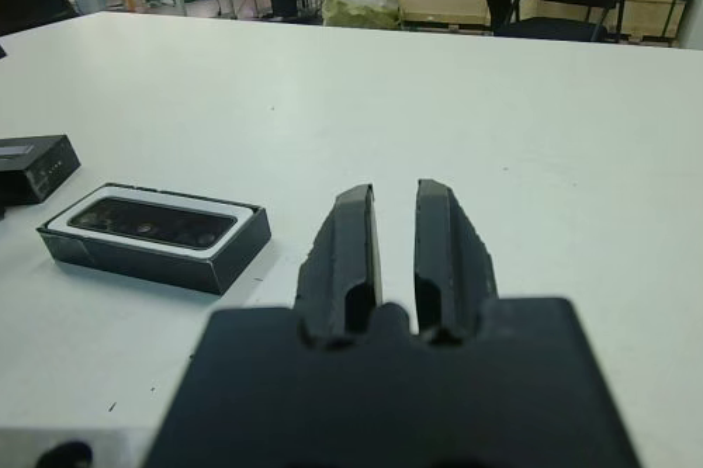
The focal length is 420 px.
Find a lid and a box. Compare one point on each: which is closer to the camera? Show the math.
Lid: at (20, 166), depth ≈ 26.2 cm
Box: at (162, 252), depth ≈ 19.7 cm
Comparison: 19.7 < 26.2
Closer to the camera: box
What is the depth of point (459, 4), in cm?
233.2
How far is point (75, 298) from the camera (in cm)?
20.1
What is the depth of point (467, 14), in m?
2.340
